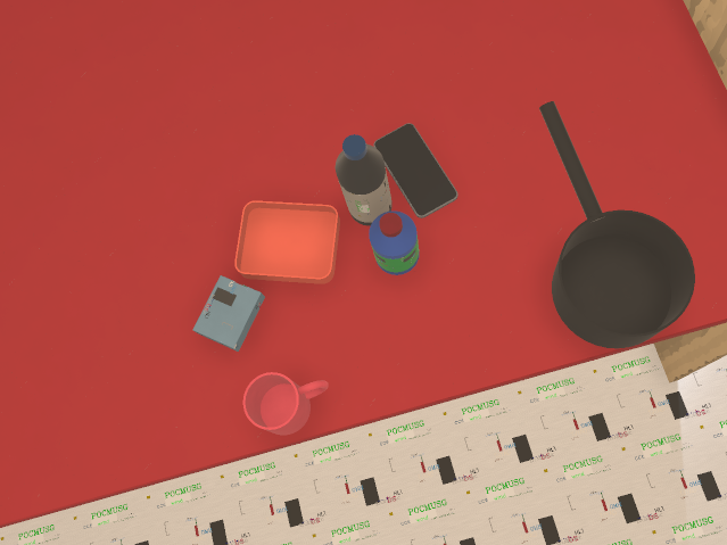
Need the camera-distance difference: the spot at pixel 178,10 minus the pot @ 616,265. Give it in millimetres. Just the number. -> 203
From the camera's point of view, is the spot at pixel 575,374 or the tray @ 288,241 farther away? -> spot at pixel 575,374
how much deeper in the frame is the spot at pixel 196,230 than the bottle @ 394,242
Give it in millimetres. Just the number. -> 155
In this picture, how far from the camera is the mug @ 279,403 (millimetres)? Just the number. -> 1094
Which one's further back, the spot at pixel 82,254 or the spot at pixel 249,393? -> spot at pixel 82,254
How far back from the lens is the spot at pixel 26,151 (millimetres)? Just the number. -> 1256
